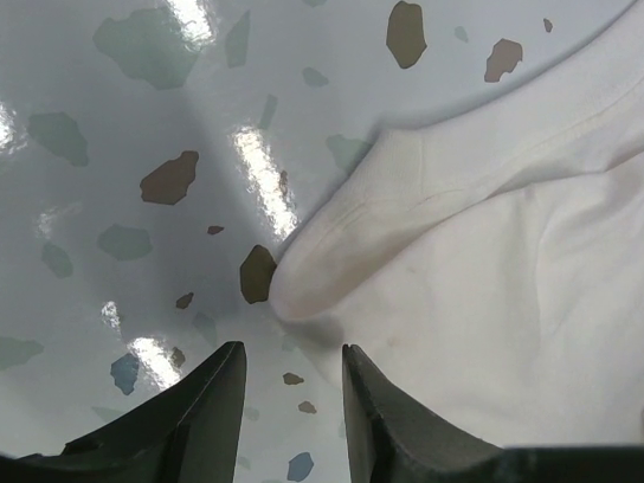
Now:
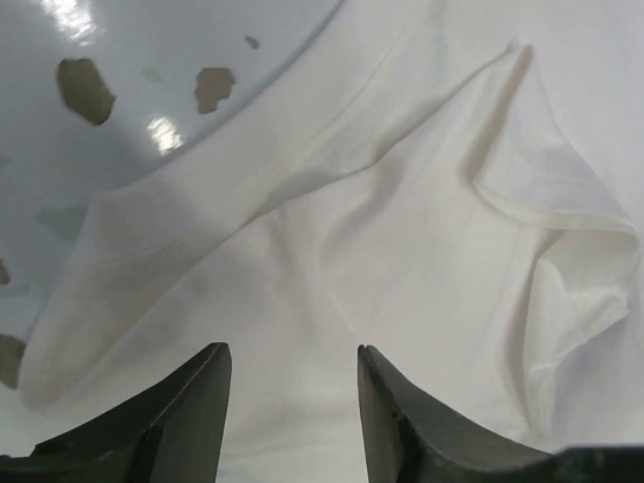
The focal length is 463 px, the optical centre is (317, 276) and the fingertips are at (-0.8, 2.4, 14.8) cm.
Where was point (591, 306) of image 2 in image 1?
out of view
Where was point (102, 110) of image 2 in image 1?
[412, 56]
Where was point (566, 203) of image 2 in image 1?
out of view
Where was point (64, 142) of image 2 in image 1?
[374, 77]
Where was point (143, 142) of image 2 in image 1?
[433, 95]
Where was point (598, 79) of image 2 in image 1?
out of view
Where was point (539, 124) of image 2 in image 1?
out of view
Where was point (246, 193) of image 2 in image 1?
[503, 166]
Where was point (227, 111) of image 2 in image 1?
[509, 84]
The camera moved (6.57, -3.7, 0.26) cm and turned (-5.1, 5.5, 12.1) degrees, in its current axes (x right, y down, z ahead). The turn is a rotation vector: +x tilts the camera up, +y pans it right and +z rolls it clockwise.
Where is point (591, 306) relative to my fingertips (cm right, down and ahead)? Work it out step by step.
In image 1: out of view, so can't triangulate
Depth ≈ 28.4 cm
Right of the camera ≈ 17.0 cm
Down from the camera ≈ 1.9 cm
Offset = (right, down, depth) - fingertips = (17.0, 1.9, 28.4) - (-0.8, 2.4, 14.8) = (17.8, -0.5, 13.6) cm
If I closed now, would that point be between the fingertips? no
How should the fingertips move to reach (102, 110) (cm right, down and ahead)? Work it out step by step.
In image 1: (412, 56)
Lens distortion: small
Without the rotation = (412, 56) rotated by (5.1, -5.5, -12.1) degrees = (316, -5)
Disparity in x = 316 - 102 = 214 px
Pixels from centre = 316 - 317 = -1 px
Depth = (focal length × move right - pixels from centre × move ahead) / disparity = (463 × 6.57 - (-1) × 0.26) / 214 = (3041.91 - (-0.26)) / 214 = 3042.17 / 214 = 14.2 cm
Right of the camera = (x - centre x) × depth / focal length = (102 - 317) × 14.2 / 463 = -6.6 cm
Down from the camera = (y - centre y) × depth / focal length = (110 - 276) × 14.2 / 463 = -5.1 cm
Offset = (right, down, depth) - fingertips = (-6.6, -5.1, 14.2) - (-0.8, 2.4, 14.8) = (-5.8, -7.5, -0.6) cm
If I closed now, would that point be between the fingertips? no
